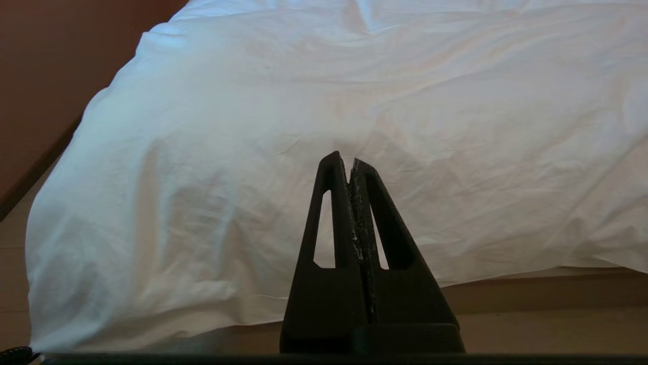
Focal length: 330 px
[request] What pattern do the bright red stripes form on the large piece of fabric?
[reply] The fabric has no red stripes, as it is plain white.
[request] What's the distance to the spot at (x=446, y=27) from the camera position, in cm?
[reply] 53.4 cm
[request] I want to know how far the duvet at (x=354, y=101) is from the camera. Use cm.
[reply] 38.6 cm
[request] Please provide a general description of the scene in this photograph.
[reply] A large, wrinkled piece of white fabric, resembling bedding, spreads across most of the view. A gripper extends into the frame from the bottom, with its fingers close together. Brownish surfaces are visible at the upper left and along the lower part of the image.
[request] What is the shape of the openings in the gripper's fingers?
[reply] The openings are elongated and taper towards the tips of the fingers.
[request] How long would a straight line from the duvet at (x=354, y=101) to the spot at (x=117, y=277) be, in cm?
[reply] 34.1 cm
